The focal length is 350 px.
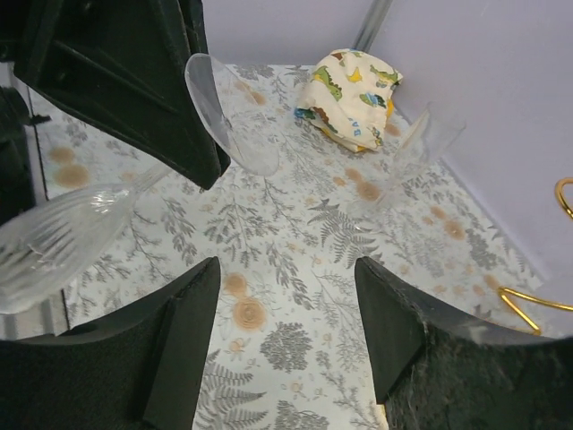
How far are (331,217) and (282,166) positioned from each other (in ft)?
0.395

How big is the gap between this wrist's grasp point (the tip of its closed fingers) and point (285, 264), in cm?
32.7

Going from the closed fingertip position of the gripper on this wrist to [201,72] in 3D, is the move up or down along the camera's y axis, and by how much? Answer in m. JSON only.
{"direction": "up", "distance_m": 0.080}

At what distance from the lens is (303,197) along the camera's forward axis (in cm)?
55.7

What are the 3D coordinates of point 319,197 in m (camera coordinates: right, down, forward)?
(0.048, -0.035, 0.569)

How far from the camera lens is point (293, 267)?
0.475 meters

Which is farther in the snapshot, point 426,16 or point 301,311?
point 426,16

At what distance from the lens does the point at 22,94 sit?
1.652 ft

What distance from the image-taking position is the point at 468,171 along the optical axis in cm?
73.2

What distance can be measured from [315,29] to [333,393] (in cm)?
75.7

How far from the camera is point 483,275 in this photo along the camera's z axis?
581mm

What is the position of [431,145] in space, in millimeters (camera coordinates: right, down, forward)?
(172, -89, 423)

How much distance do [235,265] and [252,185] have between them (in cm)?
14.2

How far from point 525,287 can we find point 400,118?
42.9 cm

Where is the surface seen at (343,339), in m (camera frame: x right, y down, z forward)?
(0.067, 0.150, 0.437)

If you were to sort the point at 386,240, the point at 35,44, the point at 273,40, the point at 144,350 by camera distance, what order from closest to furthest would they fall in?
the point at 144,350 < the point at 35,44 < the point at 386,240 < the point at 273,40

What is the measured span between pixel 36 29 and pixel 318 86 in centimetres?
58.1

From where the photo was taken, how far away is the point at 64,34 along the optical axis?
5.00 inches

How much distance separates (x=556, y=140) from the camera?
583 millimetres

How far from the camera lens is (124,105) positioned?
14.8 cm

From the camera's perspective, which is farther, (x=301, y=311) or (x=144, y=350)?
(x=301, y=311)

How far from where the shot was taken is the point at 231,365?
377 millimetres

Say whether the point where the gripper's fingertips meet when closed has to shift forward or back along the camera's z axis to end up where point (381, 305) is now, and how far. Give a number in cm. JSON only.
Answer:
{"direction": "back", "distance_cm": 4.1}

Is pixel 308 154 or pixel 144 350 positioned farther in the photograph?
pixel 308 154

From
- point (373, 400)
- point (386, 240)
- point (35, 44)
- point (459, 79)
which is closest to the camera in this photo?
point (35, 44)

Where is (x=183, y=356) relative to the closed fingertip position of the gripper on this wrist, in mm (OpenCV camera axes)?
(-30, 21, -49)

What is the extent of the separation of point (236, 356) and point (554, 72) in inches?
25.69
